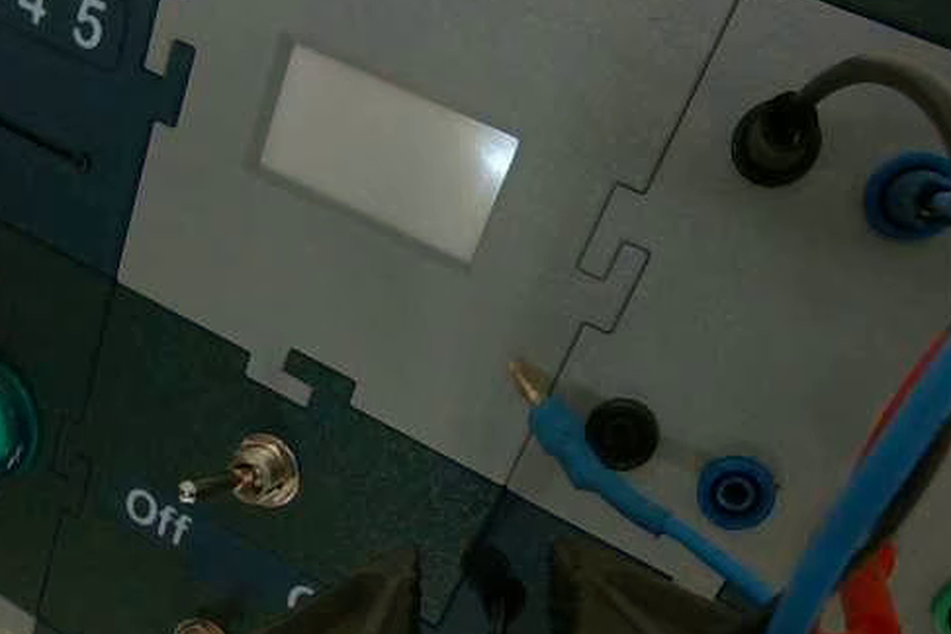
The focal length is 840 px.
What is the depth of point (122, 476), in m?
0.20
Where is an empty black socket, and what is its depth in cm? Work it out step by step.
Location: (623, 433)
Opposite edges: (596, 405), (650, 459)
Size in the image = sqrt((650 - 596)**2 + (459 - 405)**2) = 76 px
Actual size ~ 1.4 cm
Distance = focal length * actual size / size in the image = 840 * 1.4 / 76 = 15.5 cm
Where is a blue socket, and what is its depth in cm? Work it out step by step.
Location: (732, 488)
Opposite edges: (697, 494), (775, 494)
Size in the image = 775 - 697 = 78 px
Actual size ~ 1.4 cm
Distance = focal length * actual size / size in the image = 840 * 1.4 / 78 = 15.1 cm
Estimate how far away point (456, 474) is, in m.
0.17
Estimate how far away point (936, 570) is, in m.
0.15
